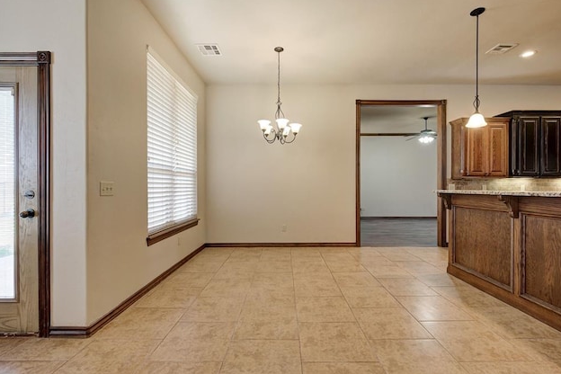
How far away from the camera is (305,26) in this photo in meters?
3.20

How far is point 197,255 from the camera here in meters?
4.53

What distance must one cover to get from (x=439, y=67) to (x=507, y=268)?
3.22m

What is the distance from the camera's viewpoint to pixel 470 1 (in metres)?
2.79

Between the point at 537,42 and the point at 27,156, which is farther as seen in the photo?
the point at 537,42

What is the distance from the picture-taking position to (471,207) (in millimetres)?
3133

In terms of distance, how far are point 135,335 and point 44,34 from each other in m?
2.37

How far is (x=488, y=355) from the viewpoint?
1801mm

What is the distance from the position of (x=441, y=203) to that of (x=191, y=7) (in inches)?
197

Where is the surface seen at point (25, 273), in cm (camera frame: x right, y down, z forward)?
(-190, 65, 206)

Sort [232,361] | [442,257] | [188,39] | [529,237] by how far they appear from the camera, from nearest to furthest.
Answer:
[232,361]
[529,237]
[188,39]
[442,257]

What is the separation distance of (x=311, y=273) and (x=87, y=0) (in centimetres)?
347

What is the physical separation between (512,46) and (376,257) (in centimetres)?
351

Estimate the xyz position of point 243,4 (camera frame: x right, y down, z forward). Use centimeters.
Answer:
(-39, -190, 285)

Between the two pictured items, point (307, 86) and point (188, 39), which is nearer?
point (188, 39)

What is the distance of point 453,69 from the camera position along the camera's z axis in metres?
4.42

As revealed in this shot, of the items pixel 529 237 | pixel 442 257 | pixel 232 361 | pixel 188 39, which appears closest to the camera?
pixel 232 361

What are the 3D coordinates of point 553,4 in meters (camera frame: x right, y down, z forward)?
(2.87, -1.91, 2.84)

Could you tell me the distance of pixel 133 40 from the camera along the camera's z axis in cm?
268

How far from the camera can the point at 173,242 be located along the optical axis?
367 centimetres

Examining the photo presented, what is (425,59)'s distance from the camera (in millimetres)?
4075

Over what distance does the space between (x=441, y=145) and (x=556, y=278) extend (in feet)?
11.0

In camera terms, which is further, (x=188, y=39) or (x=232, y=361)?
(x=188, y=39)
